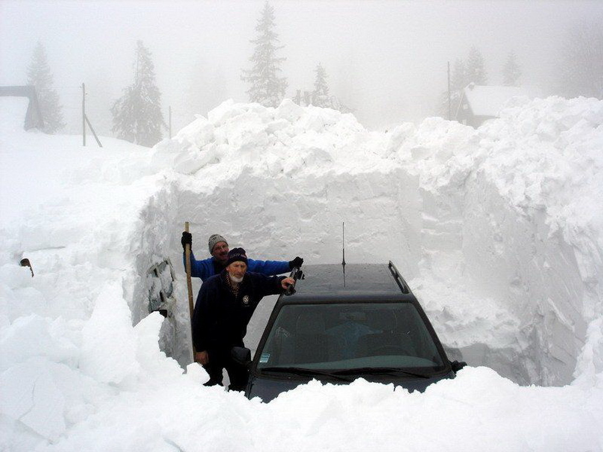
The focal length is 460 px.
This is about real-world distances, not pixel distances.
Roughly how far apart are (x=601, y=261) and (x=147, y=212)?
4.85 m

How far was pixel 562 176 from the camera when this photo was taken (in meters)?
5.03

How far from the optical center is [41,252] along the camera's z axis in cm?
432

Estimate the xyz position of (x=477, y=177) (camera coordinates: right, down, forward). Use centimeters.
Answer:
(286, -79, 738)

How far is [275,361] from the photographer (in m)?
3.31

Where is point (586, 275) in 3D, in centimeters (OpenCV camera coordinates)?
(253, 44, 404)

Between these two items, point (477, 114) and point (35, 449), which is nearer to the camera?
point (35, 449)

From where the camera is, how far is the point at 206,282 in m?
4.57

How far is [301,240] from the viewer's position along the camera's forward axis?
7.90 m

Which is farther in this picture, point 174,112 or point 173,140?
point 174,112

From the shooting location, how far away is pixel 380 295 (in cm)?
354

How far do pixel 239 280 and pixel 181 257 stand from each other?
3.32m

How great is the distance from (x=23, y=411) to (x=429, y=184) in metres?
7.19

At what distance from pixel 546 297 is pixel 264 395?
3.69 metres

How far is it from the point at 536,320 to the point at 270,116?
21.0 ft

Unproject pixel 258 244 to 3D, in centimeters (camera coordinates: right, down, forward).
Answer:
(-74, 32, 786)

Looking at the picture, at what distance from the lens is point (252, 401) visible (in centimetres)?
235

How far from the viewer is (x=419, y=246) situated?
8000mm

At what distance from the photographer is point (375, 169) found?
8070mm

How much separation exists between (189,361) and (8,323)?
429cm

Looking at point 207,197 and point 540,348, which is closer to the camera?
point 540,348

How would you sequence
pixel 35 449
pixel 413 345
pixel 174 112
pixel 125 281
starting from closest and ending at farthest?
1. pixel 35 449
2. pixel 413 345
3. pixel 125 281
4. pixel 174 112

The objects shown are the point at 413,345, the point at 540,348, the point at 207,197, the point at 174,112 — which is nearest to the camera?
the point at 413,345
